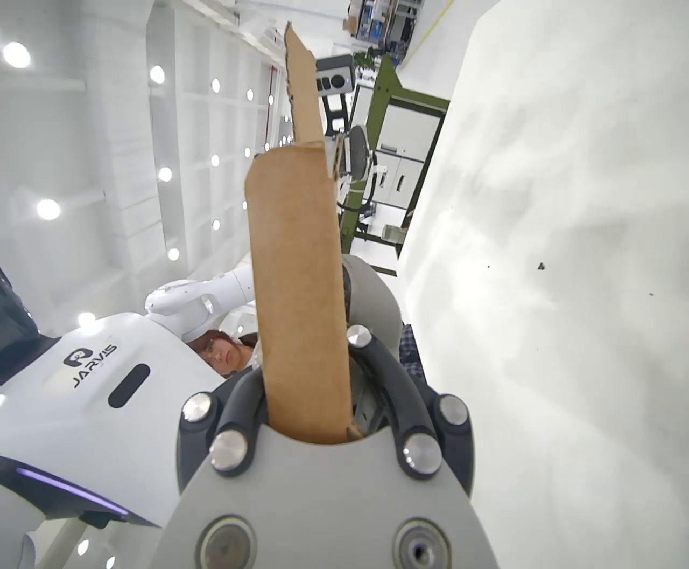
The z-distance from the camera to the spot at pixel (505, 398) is 24.4 cm.
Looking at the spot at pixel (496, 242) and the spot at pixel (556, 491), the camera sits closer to the spot at pixel (556, 491).
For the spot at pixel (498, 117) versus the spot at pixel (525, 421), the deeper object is the spot at pixel (498, 117).
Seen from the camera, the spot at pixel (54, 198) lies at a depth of 309.9 cm.
